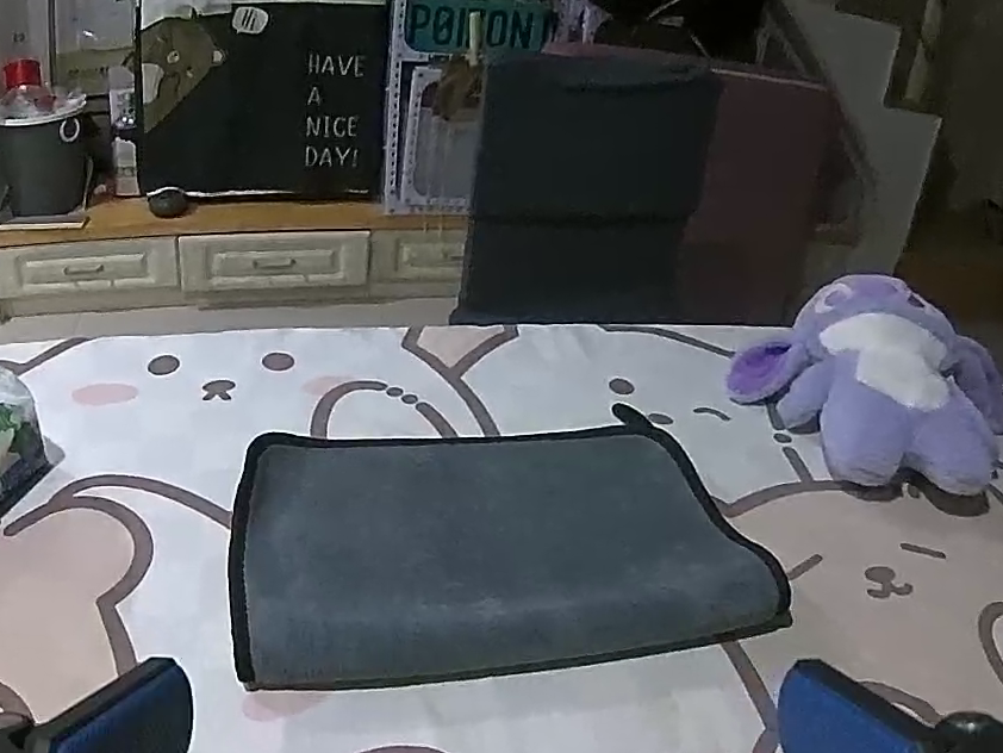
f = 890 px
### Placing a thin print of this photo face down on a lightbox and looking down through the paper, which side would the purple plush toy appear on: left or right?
left

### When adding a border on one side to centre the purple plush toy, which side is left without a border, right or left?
left

